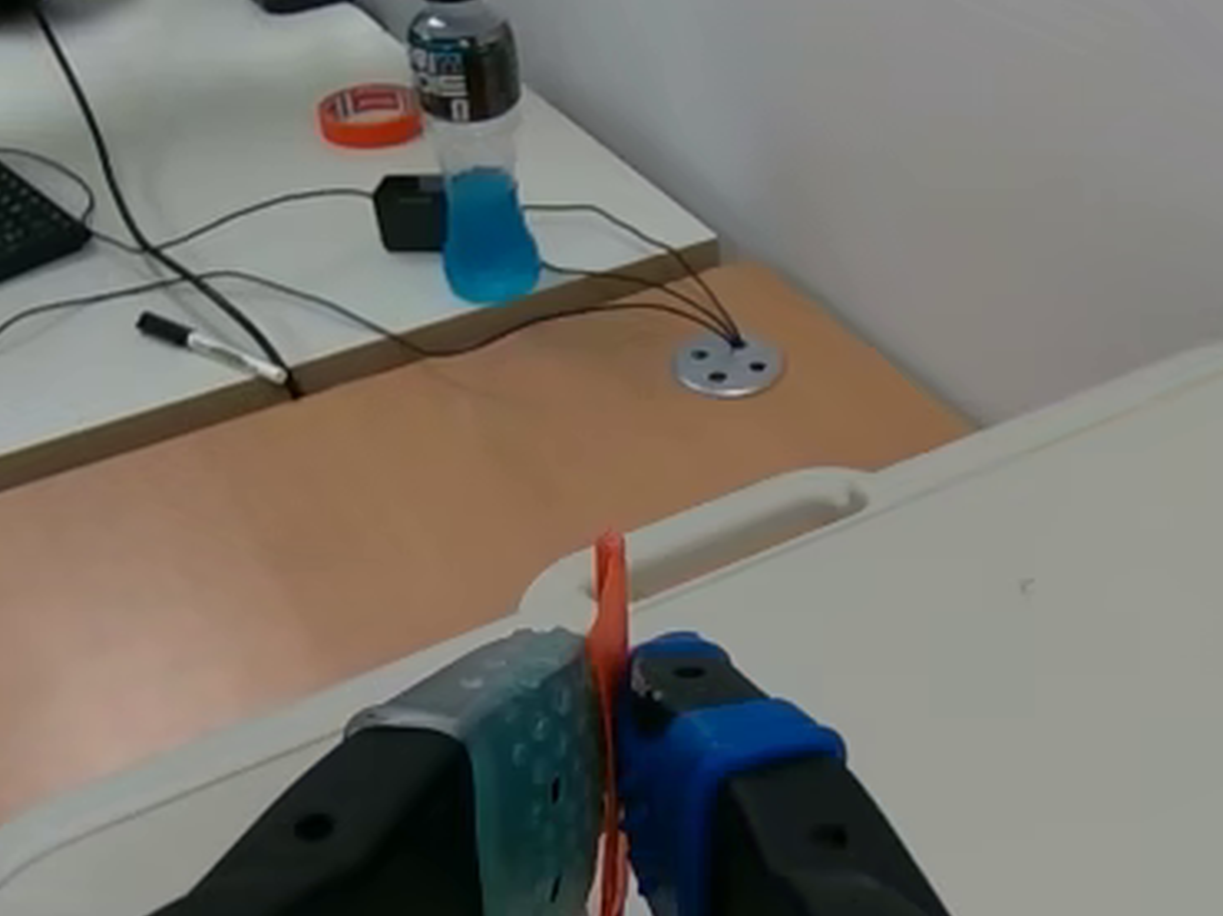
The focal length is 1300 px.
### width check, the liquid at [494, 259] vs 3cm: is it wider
yes

